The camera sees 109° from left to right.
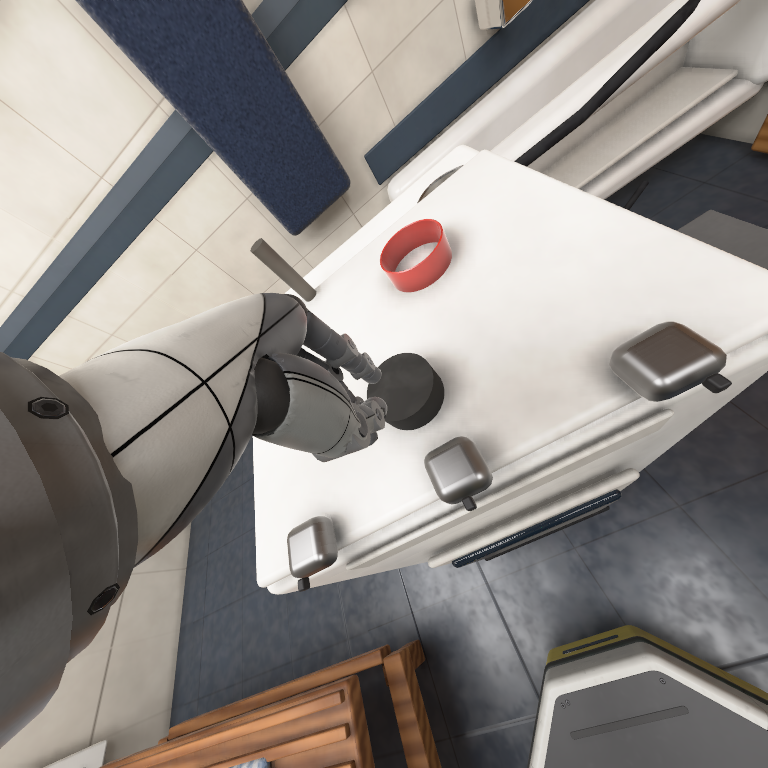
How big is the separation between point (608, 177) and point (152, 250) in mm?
1768

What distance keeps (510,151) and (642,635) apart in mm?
1291

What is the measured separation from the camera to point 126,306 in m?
1.196

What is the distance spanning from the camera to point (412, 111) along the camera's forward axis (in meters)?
1.004

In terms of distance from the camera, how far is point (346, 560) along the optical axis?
1.072 feet

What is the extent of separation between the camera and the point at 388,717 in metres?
0.906

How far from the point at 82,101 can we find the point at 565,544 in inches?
75.78

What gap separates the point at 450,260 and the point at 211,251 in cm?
116.5

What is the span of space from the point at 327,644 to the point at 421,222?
1.478 metres

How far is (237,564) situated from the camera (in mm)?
1500

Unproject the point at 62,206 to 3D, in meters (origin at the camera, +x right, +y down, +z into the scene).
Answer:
(-1.068, -0.590, 0.913)

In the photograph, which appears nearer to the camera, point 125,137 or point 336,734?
point 336,734

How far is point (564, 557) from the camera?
2.792 ft

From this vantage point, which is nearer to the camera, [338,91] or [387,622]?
[338,91]

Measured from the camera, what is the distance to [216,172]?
96.8 cm

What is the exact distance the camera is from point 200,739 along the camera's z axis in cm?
72.2

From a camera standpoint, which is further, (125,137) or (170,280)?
(170,280)

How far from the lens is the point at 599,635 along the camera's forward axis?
0.718 metres

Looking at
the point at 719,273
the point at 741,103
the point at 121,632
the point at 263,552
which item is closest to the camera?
the point at 719,273

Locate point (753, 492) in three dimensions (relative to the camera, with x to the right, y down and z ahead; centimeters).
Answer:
(96.8, 28.4, 72.0)

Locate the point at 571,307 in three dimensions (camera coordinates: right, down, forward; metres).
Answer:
(0.192, -0.078, 0.282)

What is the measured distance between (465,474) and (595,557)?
0.920 meters

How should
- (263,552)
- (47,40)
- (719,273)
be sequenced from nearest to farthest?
(719,273) → (263,552) → (47,40)
